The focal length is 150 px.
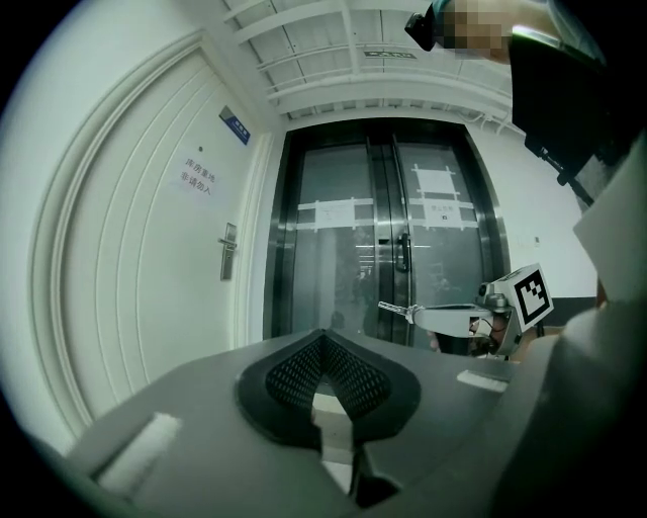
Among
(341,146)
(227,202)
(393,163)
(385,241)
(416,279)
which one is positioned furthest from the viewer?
(341,146)

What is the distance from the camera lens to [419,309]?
18.5 centimetres

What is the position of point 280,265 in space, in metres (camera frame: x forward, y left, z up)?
(1.220, 0.344, -0.074)

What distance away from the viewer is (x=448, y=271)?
3.032 ft

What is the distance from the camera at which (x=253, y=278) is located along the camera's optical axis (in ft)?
3.244

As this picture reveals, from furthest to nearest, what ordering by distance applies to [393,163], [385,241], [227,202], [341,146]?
1. [341,146]
2. [393,163]
3. [385,241]
4. [227,202]

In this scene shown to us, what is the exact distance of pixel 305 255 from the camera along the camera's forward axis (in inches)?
47.94

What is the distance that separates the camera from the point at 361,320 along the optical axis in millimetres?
1039

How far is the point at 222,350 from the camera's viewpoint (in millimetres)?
716

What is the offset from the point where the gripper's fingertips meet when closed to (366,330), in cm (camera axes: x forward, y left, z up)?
(90.9, -30.9, -48.2)

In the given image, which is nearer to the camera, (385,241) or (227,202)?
(227,202)

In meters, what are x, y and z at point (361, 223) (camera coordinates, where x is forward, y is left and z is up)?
(1.147, -0.300, 0.259)

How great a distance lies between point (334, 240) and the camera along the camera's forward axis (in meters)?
1.180

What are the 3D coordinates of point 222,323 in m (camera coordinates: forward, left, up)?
(0.748, 0.574, -0.386)

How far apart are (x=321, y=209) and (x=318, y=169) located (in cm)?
44.0

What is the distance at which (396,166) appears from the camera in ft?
3.685

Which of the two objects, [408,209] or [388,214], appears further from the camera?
[388,214]

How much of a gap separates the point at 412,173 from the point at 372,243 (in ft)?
2.372

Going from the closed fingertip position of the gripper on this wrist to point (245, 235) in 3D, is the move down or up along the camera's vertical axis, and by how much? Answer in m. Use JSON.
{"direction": "up", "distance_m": 0.189}

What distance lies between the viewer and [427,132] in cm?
109.5

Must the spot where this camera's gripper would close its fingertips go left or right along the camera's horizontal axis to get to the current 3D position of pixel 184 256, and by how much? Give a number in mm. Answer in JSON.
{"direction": "left", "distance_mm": 632}

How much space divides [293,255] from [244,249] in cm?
42.3

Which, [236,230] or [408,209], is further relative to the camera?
[408,209]

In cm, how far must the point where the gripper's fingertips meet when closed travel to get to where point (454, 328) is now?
15.9

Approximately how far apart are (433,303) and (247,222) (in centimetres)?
138.7

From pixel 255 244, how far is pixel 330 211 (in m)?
0.637

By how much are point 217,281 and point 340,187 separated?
1145 mm
